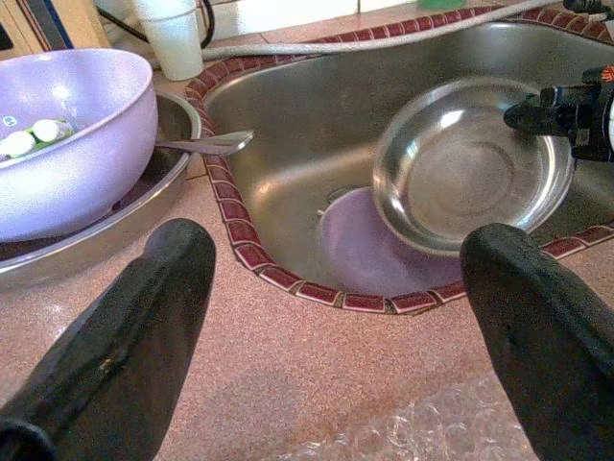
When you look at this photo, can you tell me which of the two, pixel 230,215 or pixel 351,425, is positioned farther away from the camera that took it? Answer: pixel 230,215
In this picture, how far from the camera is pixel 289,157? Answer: about 45.4 centimeters
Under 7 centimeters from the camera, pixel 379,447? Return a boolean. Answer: false
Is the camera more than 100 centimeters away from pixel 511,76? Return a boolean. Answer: false
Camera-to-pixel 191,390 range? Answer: about 14.0 centimeters
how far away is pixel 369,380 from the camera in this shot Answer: about 13.8 centimeters
